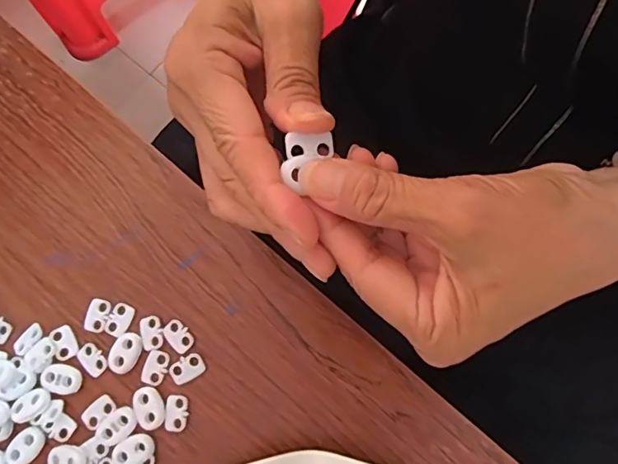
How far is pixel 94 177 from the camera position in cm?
31.9

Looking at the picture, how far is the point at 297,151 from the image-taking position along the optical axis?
193mm

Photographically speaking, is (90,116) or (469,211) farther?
(90,116)

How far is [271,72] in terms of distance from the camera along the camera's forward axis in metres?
0.20

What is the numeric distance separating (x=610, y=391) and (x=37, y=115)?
17.22 inches

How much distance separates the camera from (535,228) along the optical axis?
0.16 meters

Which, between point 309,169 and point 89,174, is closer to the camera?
point 309,169

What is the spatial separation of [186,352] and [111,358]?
0.137ft

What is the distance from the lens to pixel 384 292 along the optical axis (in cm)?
18.9

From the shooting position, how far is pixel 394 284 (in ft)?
0.62

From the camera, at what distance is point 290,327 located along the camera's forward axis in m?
0.29

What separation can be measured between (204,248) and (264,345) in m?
0.07

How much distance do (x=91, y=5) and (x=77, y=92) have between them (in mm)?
619

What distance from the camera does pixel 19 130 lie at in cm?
33.0

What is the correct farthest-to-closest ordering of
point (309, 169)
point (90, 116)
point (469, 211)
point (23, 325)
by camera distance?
point (90, 116) > point (23, 325) > point (309, 169) > point (469, 211)

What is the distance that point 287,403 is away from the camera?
279 mm

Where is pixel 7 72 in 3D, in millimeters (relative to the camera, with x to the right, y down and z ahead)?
(-200, -106, 343)

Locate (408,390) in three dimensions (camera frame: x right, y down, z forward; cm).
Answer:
(5.4, 8.6, 27.2)

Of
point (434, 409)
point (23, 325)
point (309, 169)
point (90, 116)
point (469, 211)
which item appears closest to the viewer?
point (469, 211)

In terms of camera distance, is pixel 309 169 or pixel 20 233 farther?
pixel 20 233

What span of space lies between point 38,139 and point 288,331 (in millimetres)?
200

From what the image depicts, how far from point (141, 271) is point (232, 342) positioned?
0.227 feet

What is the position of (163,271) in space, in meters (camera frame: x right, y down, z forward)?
(-0.085, 0.023, 0.301)
